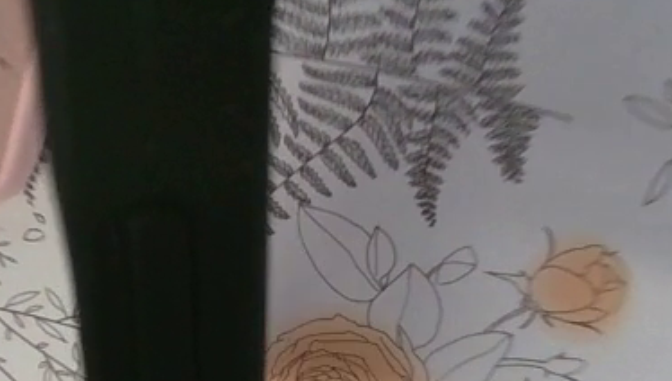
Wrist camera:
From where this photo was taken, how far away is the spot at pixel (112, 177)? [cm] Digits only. 4.9
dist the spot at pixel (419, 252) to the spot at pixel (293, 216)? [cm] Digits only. 2.8
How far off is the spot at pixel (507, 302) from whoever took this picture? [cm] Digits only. 16.8
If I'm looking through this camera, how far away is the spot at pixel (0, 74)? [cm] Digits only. 17.0
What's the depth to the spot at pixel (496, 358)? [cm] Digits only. 16.8
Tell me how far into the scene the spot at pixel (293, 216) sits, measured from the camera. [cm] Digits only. 17.1
